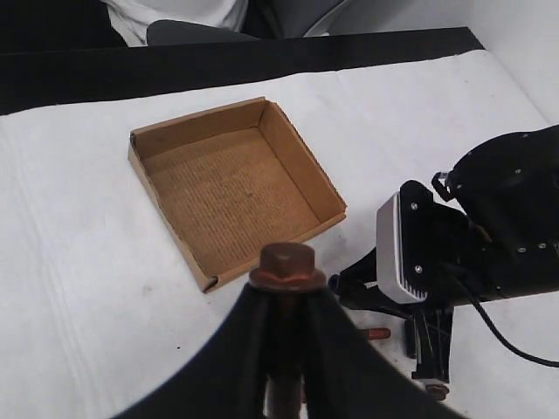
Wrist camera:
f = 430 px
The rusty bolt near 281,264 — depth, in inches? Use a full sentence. Measured from the camera, the rusty bolt near 281,264 is 4 inches away.
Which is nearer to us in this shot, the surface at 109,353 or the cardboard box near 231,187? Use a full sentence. Depth-wise, of the surface at 109,353 and the cardboard box near 231,187, the nearer is the surface at 109,353.
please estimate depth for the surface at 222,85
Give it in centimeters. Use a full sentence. Looking through the camera, the surface at 222,85 is about 50 centimeters away.
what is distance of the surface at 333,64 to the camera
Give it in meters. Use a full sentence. Along the camera's viewing axis, the surface at 333,64 is 0.60 meters out.
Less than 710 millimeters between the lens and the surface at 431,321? Yep.
